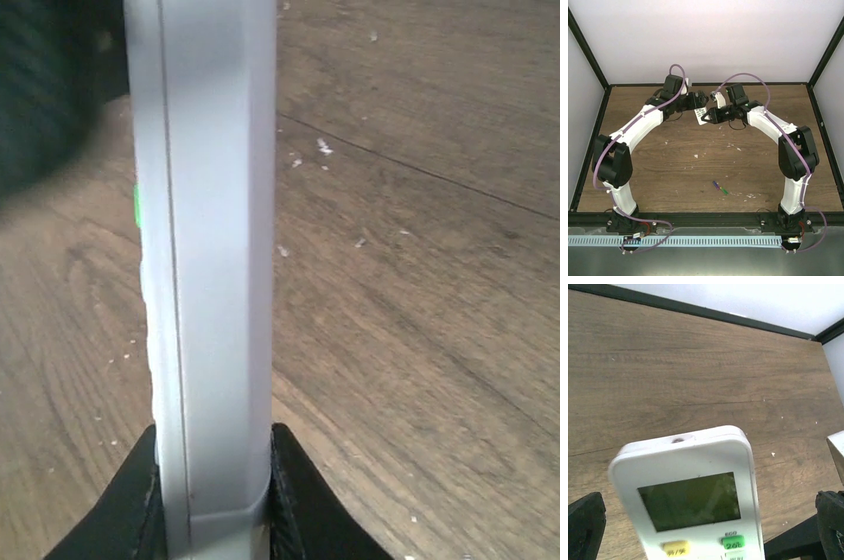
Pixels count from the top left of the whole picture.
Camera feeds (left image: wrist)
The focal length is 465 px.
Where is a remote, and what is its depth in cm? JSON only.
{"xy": [211, 238], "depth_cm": 5.1}
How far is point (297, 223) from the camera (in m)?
0.29
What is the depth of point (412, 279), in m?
0.24
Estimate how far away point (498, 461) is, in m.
0.20
